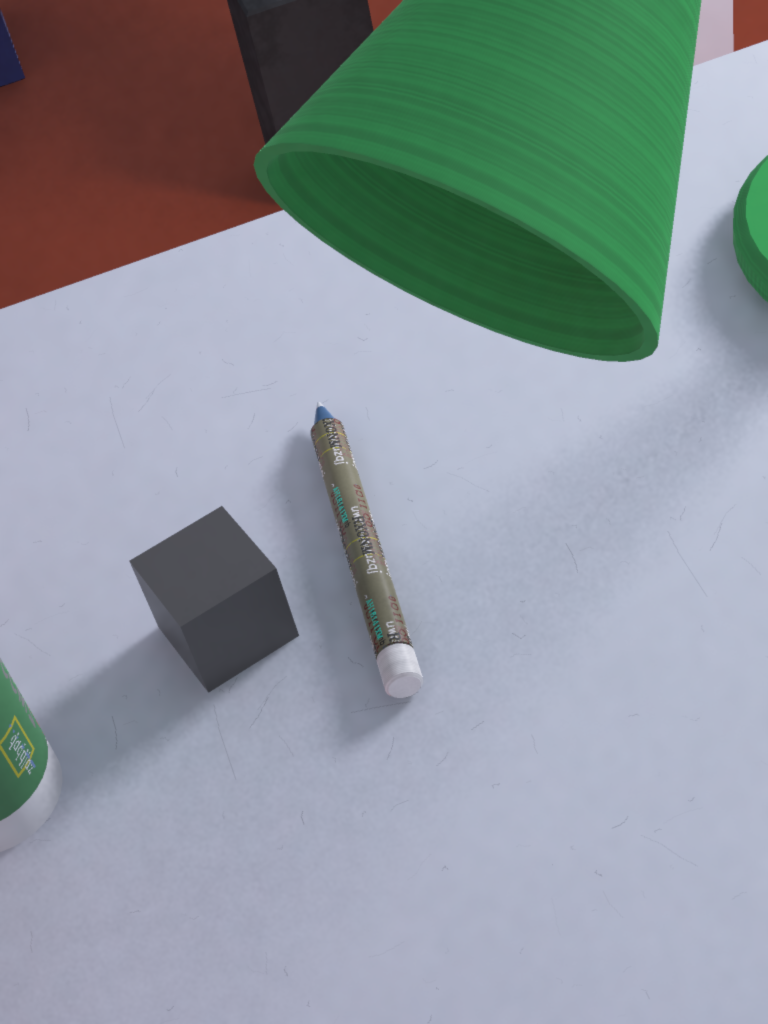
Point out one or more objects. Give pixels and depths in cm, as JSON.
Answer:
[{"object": "marker", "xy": [365, 558], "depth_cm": 55.5}]

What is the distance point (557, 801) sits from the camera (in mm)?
494

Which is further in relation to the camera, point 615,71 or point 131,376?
point 131,376

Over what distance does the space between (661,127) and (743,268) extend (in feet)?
1.03

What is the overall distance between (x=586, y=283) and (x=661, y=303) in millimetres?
44

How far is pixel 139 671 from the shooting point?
55.5 cm

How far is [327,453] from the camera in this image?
59.2 centimetres

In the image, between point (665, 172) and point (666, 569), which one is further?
point (666, 569)

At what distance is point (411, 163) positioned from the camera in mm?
301

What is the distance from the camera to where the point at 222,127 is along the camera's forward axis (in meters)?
2.43

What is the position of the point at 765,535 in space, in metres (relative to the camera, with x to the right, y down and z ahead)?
(0.129, 0.008, 0.549)

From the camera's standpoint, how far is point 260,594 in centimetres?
53.0

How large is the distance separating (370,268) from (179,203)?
1993mm

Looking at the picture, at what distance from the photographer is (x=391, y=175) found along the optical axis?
1.239 feet

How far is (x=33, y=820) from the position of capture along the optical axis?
51.6 centimetres

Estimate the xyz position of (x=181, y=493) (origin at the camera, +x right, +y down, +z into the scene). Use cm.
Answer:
(-7.6, -0.7, 60.9)

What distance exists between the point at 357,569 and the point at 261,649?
43mm
